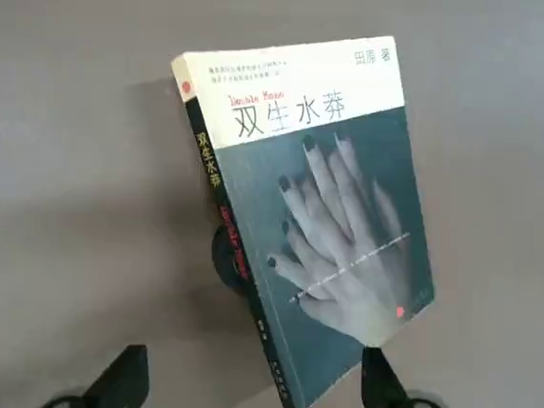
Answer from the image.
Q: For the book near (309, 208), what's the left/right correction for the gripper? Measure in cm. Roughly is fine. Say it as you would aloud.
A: Right three centimetres.
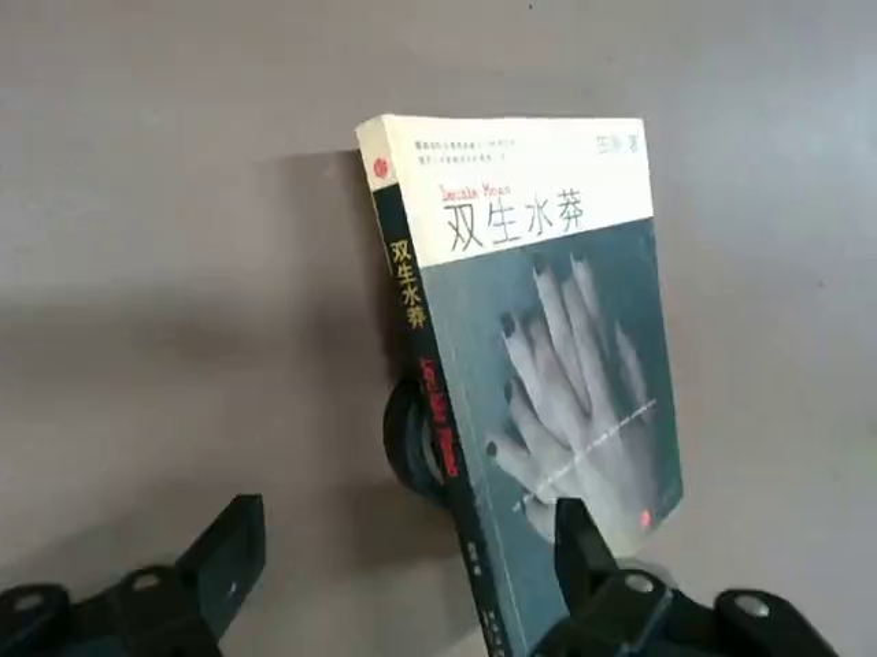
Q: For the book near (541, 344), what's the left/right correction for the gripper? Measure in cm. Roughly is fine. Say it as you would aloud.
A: Right five centimetres.
